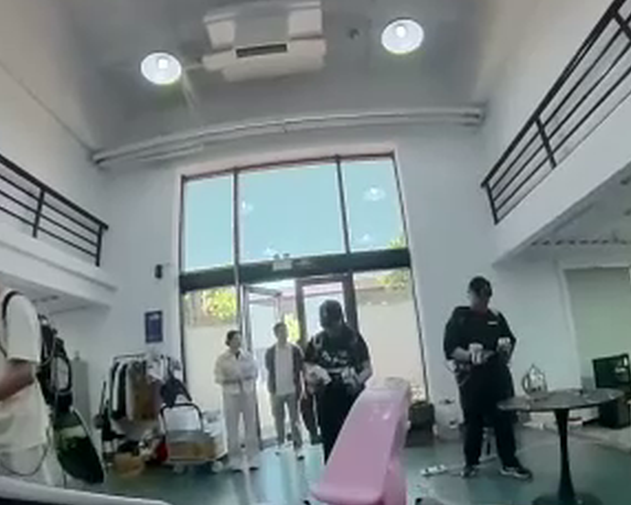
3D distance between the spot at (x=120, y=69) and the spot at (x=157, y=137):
104.5 cm
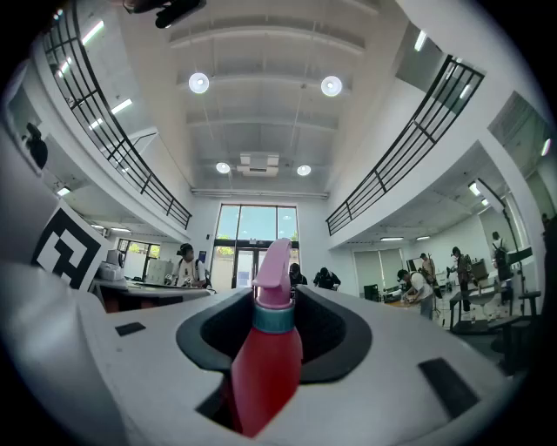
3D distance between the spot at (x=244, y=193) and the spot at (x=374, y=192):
392.1 cm
